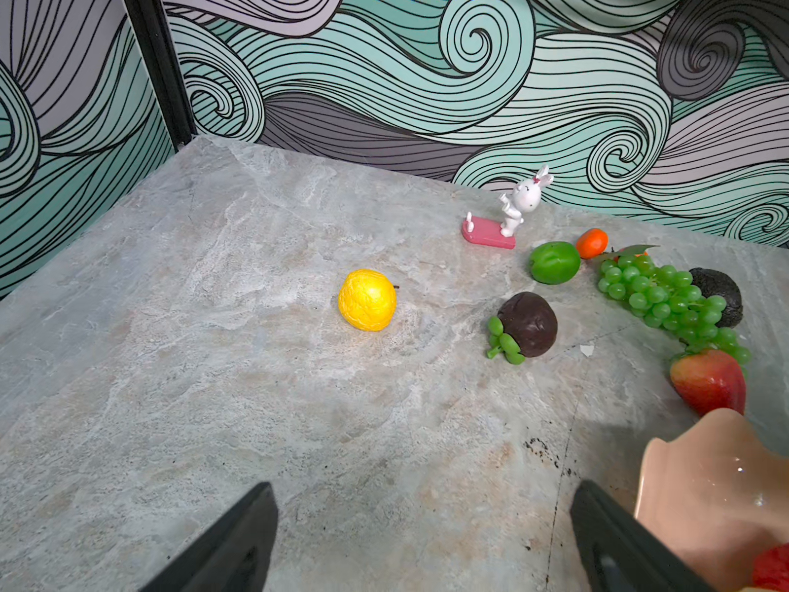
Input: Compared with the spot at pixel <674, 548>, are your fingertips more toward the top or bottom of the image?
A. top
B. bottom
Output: A
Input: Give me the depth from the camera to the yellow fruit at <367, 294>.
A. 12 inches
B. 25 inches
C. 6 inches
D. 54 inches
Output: A
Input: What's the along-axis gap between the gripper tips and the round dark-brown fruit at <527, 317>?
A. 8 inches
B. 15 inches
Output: A
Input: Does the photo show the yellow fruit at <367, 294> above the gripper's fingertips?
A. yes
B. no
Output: A
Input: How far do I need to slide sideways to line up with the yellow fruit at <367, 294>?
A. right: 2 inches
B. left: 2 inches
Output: B
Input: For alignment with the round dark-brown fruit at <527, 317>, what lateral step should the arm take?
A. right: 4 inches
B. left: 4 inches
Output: A
